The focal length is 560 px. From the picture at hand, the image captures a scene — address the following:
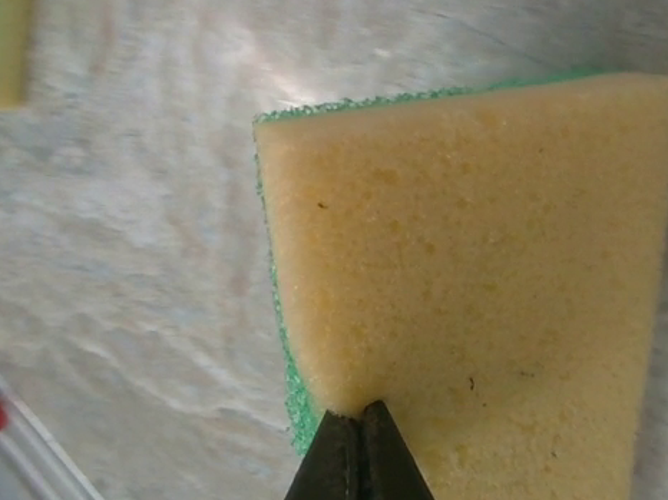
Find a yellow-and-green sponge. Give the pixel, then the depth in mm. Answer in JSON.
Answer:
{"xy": [485, 297], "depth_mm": 89}

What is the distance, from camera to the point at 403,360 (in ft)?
0.285

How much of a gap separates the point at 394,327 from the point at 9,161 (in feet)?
0.648

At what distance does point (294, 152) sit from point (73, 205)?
16.3 cm

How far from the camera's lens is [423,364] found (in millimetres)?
88

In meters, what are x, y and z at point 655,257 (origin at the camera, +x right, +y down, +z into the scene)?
(0.060, 0.001, 0.103)

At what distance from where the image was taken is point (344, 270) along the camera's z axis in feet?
0.258

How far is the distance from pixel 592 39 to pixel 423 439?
79 millimetres

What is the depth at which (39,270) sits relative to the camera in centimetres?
23.8

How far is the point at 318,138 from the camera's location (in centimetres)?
7.2

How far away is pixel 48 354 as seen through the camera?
0.262 metres

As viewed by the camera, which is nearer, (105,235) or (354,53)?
(354,53)

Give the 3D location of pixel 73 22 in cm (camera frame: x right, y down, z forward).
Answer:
(-8.1, -7.1, 17.2)

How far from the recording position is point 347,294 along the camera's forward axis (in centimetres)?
8.0

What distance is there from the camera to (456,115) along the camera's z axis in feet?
0.257

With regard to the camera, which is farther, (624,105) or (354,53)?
(354,53)

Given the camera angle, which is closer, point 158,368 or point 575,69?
point 575,69

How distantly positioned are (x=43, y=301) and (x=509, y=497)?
0.213m
